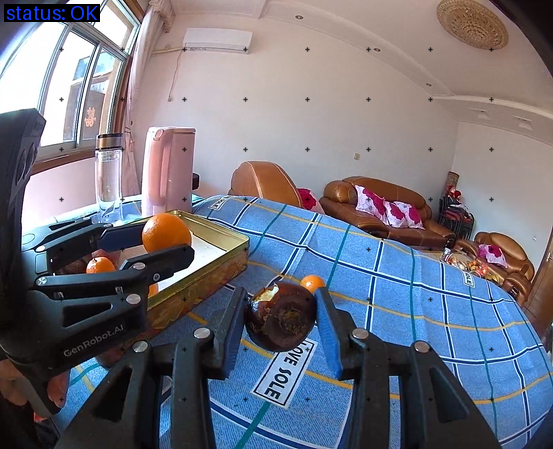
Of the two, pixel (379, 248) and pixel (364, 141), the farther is pixel (364, 141).
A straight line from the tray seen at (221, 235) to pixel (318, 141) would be 2.51 metres long.
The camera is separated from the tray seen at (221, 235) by 0.37 metres.
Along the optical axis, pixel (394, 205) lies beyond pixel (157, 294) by 2.27 metres.
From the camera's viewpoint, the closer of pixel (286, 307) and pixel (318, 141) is pixel (286, 307).
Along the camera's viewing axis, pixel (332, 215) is 2.35 metres out.
